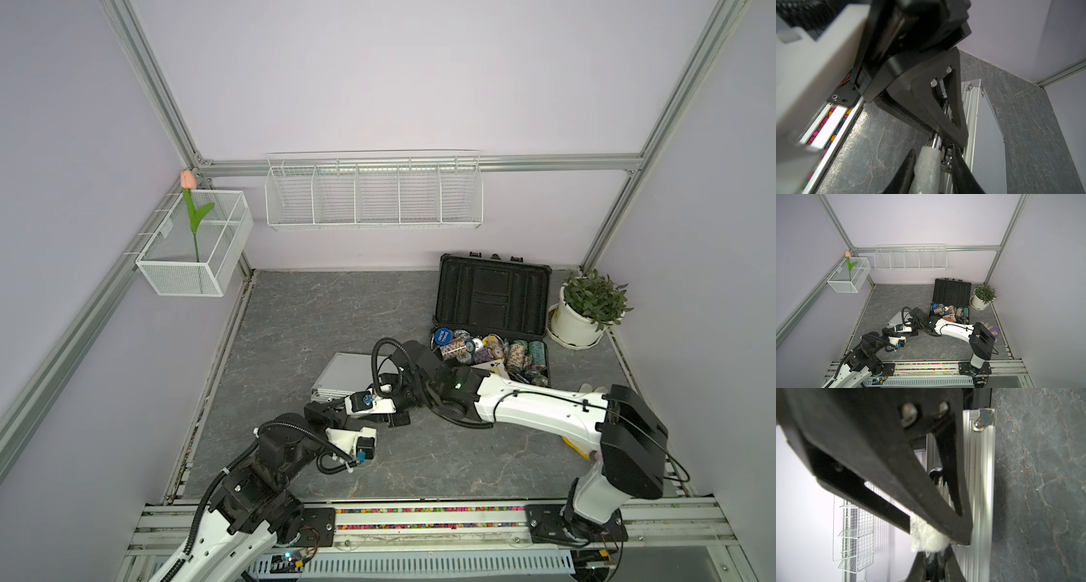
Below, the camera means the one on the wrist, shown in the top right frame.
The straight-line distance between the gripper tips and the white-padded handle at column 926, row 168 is 0.9 inches.
